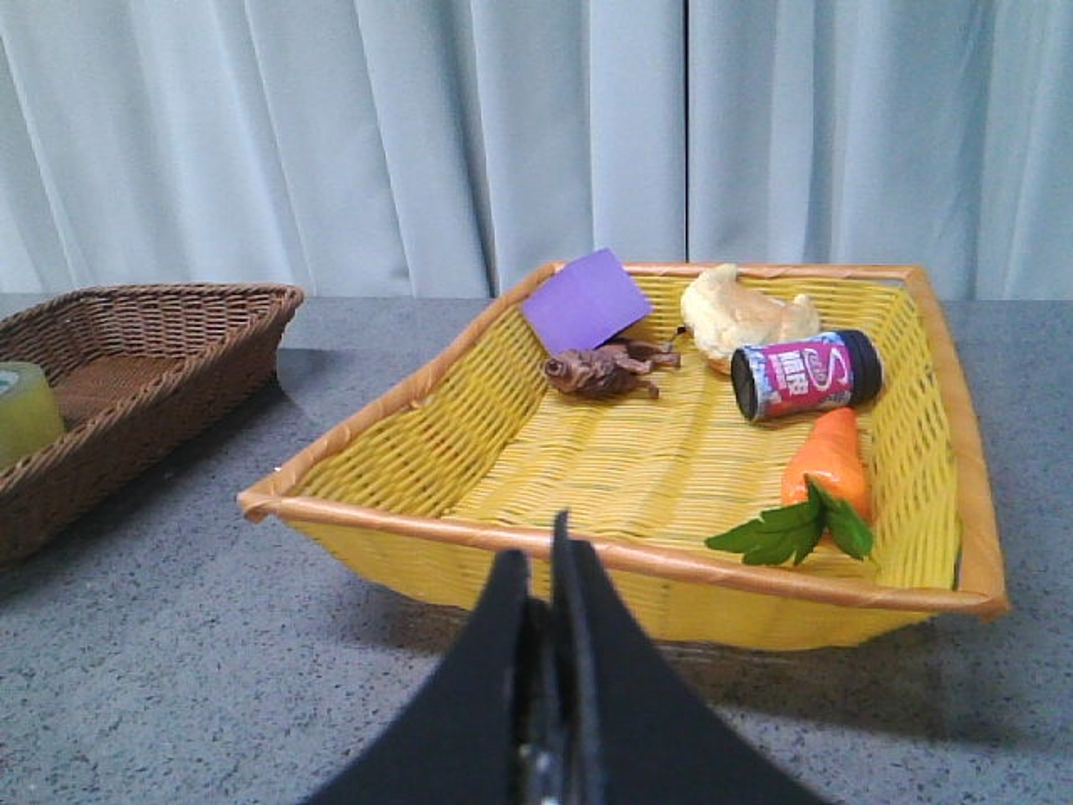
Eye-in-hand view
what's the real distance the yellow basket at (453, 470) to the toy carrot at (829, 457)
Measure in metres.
roughly 0.203 metres
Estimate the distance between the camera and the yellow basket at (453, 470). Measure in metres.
roughly 0.473 metres
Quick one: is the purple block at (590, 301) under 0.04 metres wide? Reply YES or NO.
NO
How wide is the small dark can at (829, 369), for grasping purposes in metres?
roughly 0.043 metres
